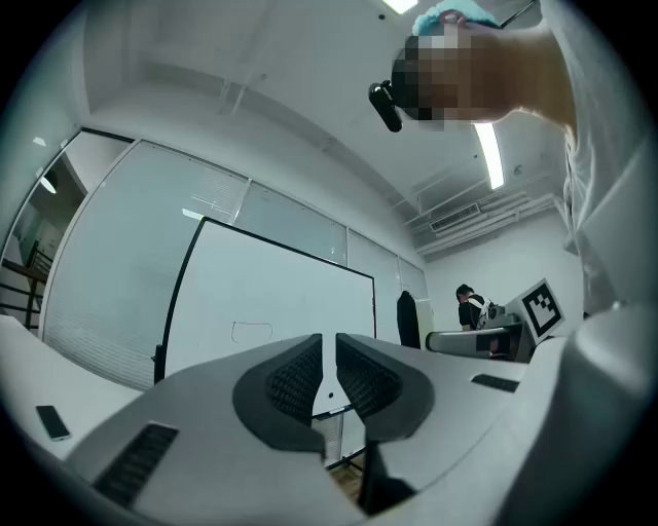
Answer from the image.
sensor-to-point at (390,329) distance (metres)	1.79
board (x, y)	(289,293)
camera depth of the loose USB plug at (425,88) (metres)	loose USB plug not found
